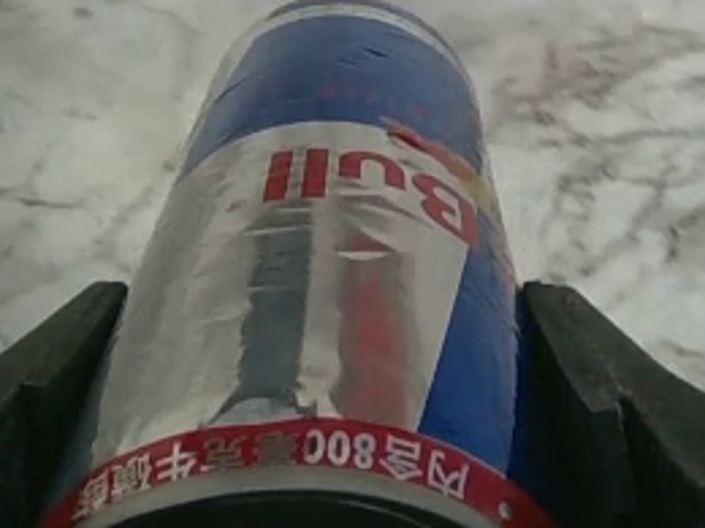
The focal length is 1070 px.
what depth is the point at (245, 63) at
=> 17.8 cm
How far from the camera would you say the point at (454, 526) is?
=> 9.4 cm
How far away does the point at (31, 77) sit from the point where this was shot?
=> 25.7 cm
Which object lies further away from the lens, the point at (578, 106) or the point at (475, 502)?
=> the point at (578, 106)
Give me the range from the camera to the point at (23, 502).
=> 9.9 cm
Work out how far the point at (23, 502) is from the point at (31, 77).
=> 17.8 cm
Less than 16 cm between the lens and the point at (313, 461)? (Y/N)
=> Y
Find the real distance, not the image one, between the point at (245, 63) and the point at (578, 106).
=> 11.2 cm
